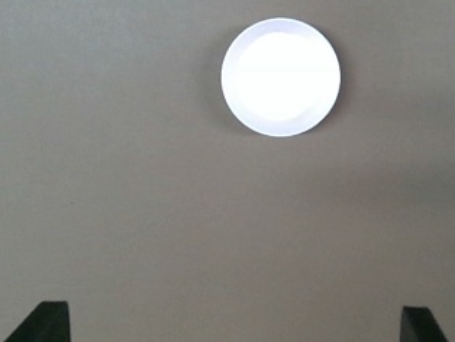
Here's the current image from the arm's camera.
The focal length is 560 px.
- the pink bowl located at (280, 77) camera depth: 60.3 centimetres.
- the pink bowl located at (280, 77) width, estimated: 12.5 centimetres.
